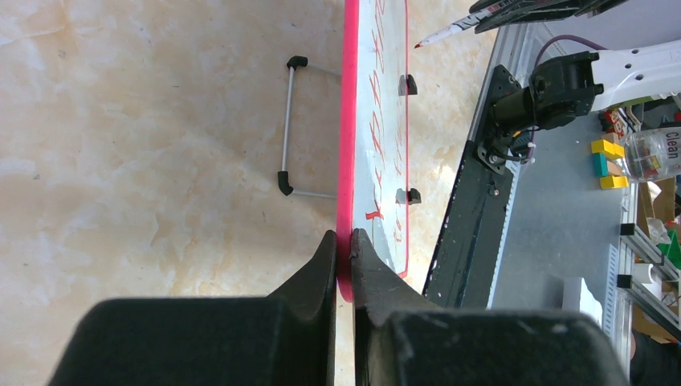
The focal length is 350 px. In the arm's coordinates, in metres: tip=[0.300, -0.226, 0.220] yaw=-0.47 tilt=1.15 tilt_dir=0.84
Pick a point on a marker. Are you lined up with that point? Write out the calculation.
Marker: pixel (469, 22)
Going straight down, the gripper lands at: (234, 254)
Offset right in the image ~ 0.148 m
Offset up in the image ~ 0.195 m
Image right, in the arm's axes = (cos(yaw), sin(yaw)) = (cos(-0.47), sin(-0.47)) = (0.892, -0.453)
Image up, in the arm's axes = (-sin(yaw), cos(yaw)) = (0.453, 0.892)
Move = offset right * image right + offset up * image up = 0.148 * (0.892, -0.453) + 0.195 * (0.453, 0.892) = (0.220, 0.107) m
Target = tip + move = (0.300, -0.226) + (0.220, 0.107) = (0.520, -0.119) m
Distance to move = sqrt(0.220**2 + 0.107**2) = 0.245 m
Lined up (within 0.02 m)? 0.245 >= 0.02, so no
